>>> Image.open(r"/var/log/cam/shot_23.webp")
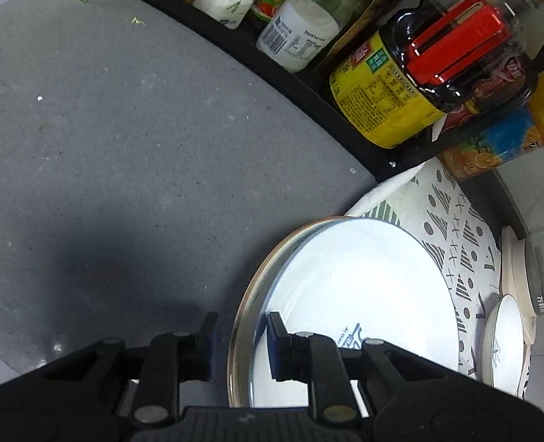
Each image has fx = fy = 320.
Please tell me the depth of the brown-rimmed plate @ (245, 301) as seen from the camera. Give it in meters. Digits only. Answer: 0.162
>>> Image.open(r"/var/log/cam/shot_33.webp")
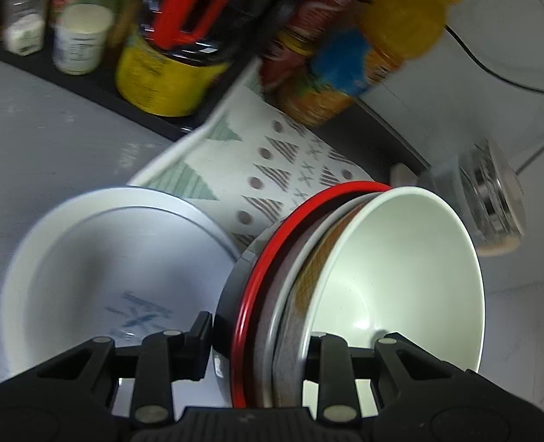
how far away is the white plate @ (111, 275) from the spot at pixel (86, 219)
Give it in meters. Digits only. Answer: 0.050
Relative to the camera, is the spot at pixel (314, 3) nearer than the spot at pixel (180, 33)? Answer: No.
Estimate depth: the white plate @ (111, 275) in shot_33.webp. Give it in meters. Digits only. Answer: 0.235
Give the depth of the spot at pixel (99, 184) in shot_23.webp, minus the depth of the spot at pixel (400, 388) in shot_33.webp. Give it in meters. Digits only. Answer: 0.116
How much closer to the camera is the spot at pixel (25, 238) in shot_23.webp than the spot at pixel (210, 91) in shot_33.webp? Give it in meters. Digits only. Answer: 0.141
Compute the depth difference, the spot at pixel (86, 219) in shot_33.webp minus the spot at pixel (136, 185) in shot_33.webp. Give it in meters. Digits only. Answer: -0.040
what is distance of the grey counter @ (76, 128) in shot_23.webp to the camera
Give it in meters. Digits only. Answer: 0.183
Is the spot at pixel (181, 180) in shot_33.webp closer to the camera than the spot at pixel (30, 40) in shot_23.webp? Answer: No.
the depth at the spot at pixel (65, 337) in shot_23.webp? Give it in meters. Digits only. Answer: 0.146
